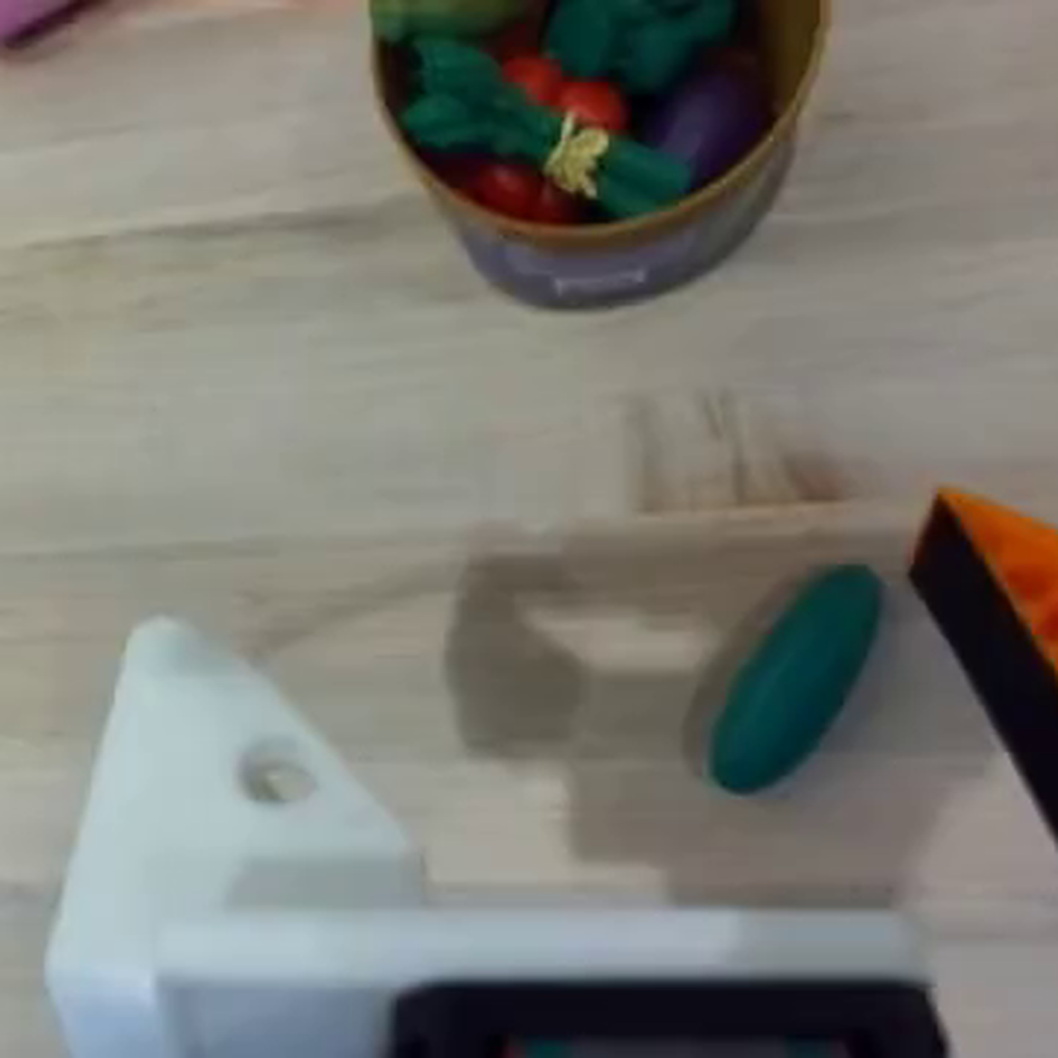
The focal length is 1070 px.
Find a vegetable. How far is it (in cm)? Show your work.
Location: (709, 121)
Edge pixels: (676, 158), (755, 79)
Apparent span = √((755 − 676)² + (158 − 79)²) = 112 px
Real span ≈ 4.0 cm
Distance from the camera = focal length × real span ÷ apparent span = 1070 × 4.0 ÷ 112 = 38.2 cm
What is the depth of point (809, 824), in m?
0.383
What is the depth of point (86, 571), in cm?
46.5
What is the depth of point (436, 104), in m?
0.361
